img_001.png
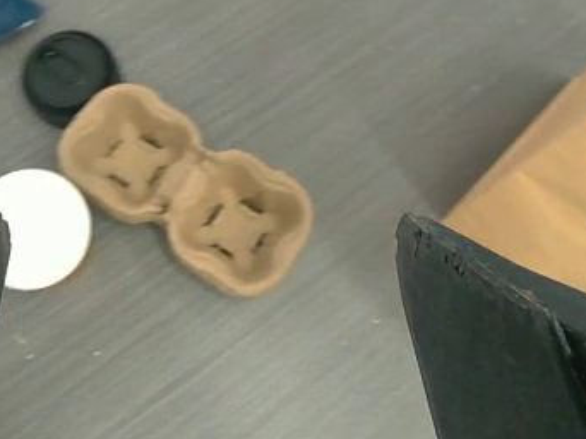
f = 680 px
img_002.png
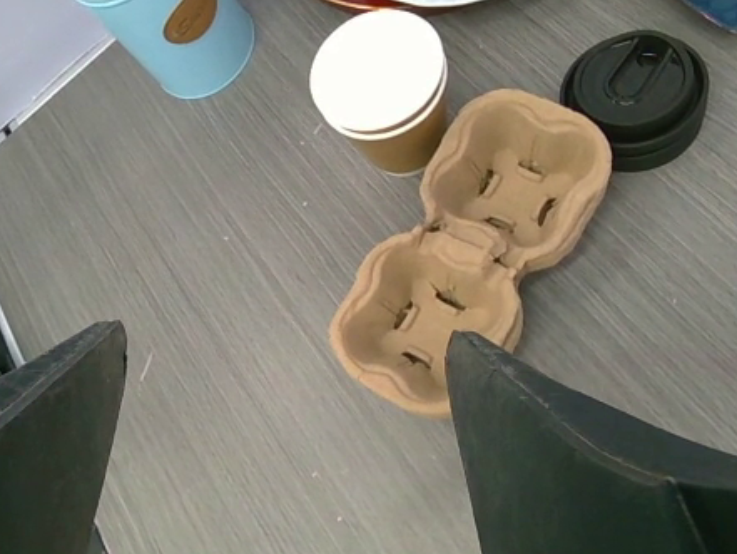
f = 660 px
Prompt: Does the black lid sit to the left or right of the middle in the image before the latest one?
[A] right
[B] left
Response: B

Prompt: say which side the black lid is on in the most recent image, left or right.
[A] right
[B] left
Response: A

